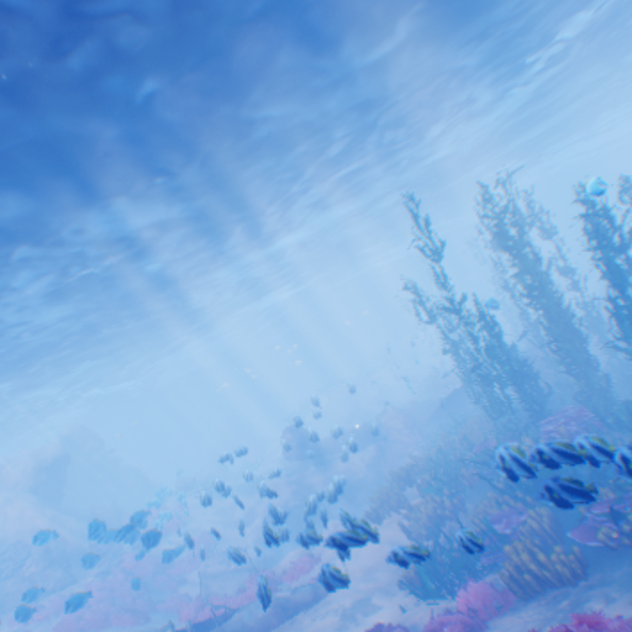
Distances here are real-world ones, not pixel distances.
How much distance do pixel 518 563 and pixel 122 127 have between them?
1262 centimetres

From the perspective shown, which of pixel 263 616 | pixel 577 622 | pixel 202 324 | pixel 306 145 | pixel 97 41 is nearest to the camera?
pixel 577 622

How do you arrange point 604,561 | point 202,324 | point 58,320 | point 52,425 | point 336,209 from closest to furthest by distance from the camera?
point 604,561
point 58,320
point 336,209
point 202,324
point 52,425

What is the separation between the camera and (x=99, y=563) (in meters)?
24.0

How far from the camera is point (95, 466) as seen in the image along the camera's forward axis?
39.0 m

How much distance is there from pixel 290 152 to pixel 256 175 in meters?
1.44

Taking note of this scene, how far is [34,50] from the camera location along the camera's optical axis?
994 centimetres

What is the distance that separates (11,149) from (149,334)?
27.5 meters

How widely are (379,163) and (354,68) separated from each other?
35.8 feet

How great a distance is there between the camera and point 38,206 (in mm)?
14712

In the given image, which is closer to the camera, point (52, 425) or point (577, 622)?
point (577, 622)

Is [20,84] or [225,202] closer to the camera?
[20,84]

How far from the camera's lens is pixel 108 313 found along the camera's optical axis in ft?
91.7

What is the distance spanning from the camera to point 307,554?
17.6 meters

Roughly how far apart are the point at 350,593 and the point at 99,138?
509 inches

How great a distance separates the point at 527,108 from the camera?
33467mm

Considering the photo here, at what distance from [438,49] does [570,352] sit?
1040 centimetres

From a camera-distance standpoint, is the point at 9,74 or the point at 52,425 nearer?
the point at 9,74

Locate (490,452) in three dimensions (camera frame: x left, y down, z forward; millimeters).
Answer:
(-4671, 3878, 16391)

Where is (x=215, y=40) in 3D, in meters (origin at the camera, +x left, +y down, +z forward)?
(2.26, -5.77, 12.65)

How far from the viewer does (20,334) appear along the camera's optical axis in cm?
2376

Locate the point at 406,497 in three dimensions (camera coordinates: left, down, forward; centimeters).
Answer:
(-279, 595, 1861)

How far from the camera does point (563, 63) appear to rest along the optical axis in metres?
28.9
